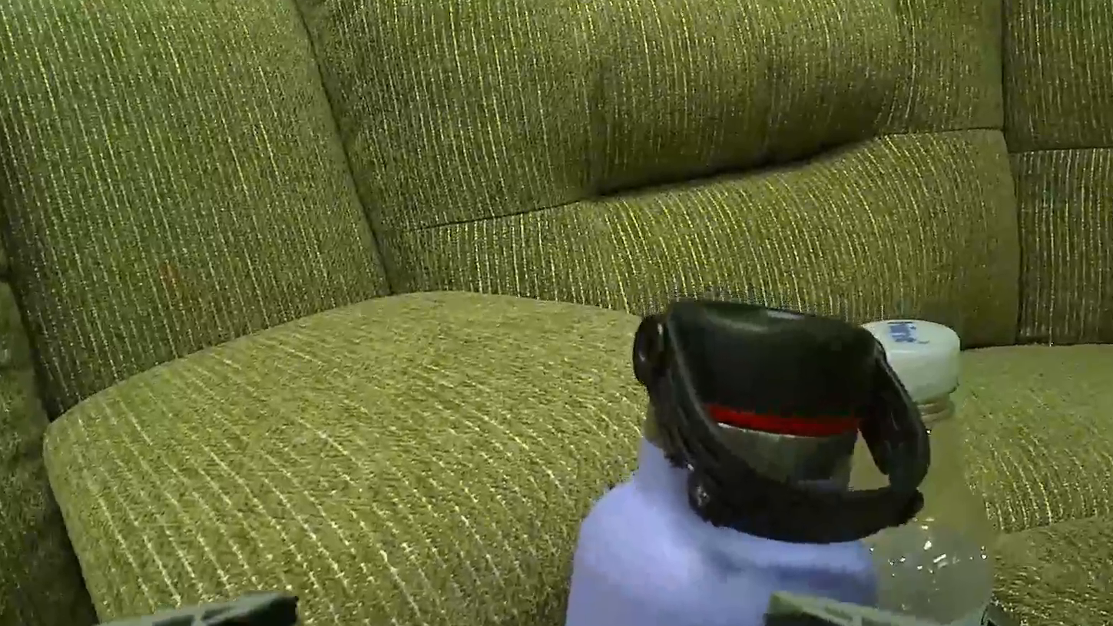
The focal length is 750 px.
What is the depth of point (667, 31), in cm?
61.8
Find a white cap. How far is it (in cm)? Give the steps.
Position in the image: (920, 349)
Opposite edges: (904, 320), (951, 392)
Size in the image = sqrt((951 - 904)**2 + (392 - 320)**2) = 86 px
Real size ~ 2.6 cm
Distance from the camera = focal length * real size / size in the image = 750 * 2.6 / 86 = 22.7 cm
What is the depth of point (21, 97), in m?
0.501
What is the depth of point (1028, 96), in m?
0.696
